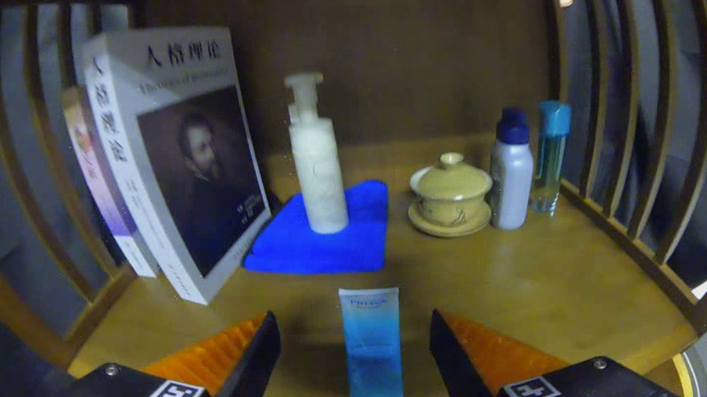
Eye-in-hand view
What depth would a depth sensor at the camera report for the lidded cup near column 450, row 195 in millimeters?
289 mm
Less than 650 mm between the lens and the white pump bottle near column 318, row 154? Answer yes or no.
Yes
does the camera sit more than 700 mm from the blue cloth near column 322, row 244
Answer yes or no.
No
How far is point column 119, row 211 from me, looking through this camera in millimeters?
254 mm
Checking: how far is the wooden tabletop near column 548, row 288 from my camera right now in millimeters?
230 mm
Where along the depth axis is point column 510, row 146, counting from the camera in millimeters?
274 mm
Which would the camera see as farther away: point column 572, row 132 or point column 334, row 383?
Point column 572, row 132
